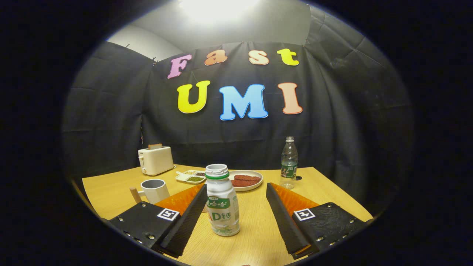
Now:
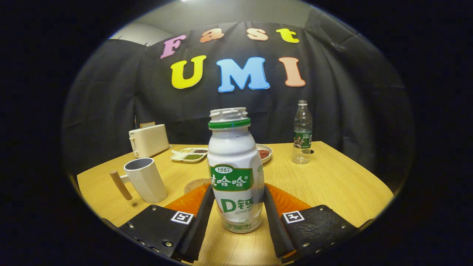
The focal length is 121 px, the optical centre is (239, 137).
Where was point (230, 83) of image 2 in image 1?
[231, 111]
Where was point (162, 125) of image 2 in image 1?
[168, 148]
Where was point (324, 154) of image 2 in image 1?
[310, 180]
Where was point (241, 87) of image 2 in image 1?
[241, 116]
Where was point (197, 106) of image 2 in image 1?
[200, 132]
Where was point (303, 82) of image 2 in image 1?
[300, 109]
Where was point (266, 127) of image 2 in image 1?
[263, 154]
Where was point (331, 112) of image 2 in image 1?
[326, 137]
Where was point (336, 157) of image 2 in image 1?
[321, 184]
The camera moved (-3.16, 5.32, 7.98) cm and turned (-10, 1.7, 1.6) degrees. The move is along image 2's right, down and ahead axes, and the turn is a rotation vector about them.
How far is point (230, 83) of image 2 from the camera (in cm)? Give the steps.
In image 1: (231, 111)
Lens distortion: too large to triangulate
Depth by eye ≈ 76.5 cm
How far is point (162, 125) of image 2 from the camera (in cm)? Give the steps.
In image 1: (168, 148)
Lens distortion: too large to triangulate
Depth by eye ≈ 63.8 cm
